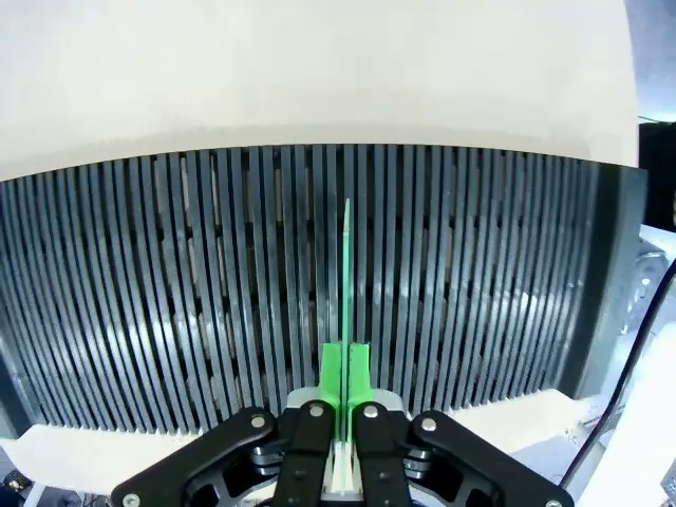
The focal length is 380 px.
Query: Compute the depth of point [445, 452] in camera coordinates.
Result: About 8.6 cm
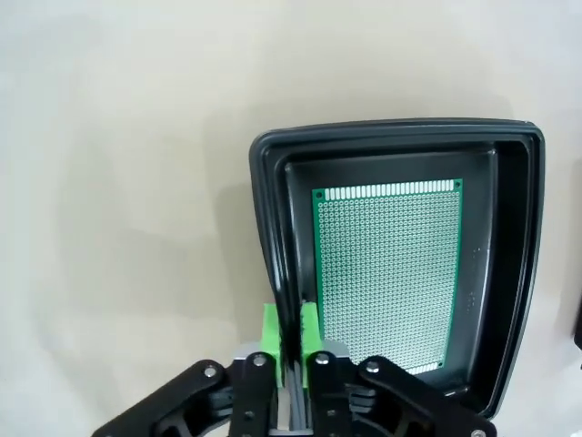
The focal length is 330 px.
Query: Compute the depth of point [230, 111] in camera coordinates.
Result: About 14.3 cm
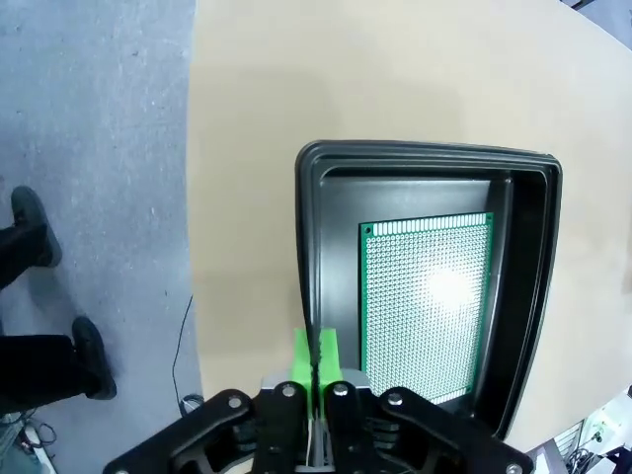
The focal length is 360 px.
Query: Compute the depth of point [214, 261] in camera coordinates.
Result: About 23.5 cm
